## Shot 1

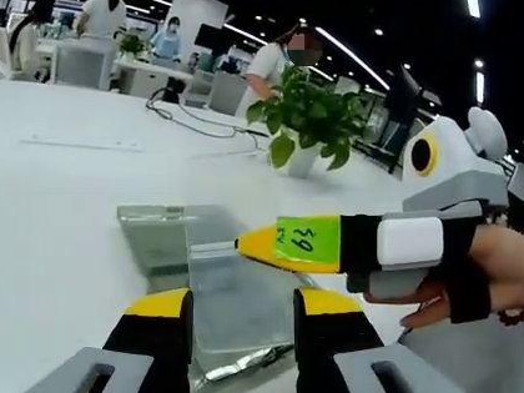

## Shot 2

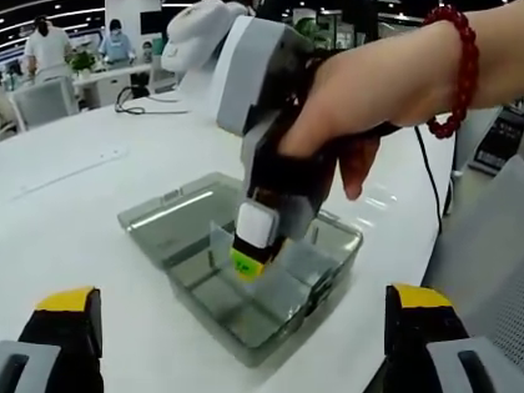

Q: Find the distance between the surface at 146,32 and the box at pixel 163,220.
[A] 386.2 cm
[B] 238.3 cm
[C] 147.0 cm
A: [A] 386.2 cm
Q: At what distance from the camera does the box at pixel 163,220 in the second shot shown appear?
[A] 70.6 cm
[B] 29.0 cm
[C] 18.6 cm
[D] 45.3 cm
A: [B] 29.0 cm
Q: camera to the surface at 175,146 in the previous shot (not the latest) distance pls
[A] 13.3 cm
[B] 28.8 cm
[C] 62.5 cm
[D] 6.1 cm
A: [C] 62.5 cm
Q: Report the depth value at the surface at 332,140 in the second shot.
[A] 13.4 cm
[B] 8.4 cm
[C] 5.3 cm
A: [A] 13.4 cm
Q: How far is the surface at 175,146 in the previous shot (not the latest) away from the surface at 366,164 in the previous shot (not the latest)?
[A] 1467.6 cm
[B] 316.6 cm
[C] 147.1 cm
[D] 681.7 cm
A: [C] 147.1 cm
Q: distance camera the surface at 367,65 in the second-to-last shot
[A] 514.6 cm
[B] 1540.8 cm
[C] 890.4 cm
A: [A] 514.6 cm
